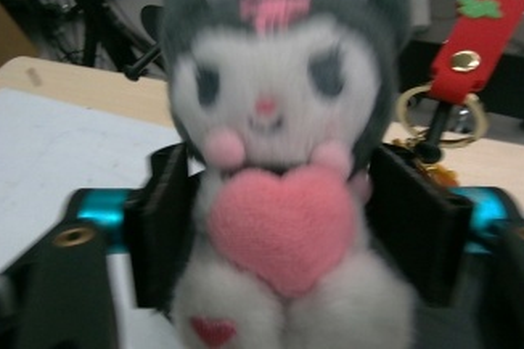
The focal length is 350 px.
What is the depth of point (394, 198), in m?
0.089
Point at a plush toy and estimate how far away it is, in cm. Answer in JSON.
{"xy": [256, 118], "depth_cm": 8.1}
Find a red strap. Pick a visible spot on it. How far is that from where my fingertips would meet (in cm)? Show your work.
Where the fingertips would meet: pixel (269, 176), depth ≈ 11.2 cm
Red strap: pixel (492, 10), depth ≈ 11.7 cm
Forward = object depth - fingertip depth = 11.7 - 11.2 = 0.5 cm
Right of the fingertips ≈ 7.5 cm
Down from the fingertips ≈ -5.5 cm
Straight-line distance = sqrt(forward^2 + right^2 + down^2) = sqrt(0.5^2 + 7.5^2 + (-5.5)^2) = 9.3 cm
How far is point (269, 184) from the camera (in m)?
0.076
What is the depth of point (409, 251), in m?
0.082
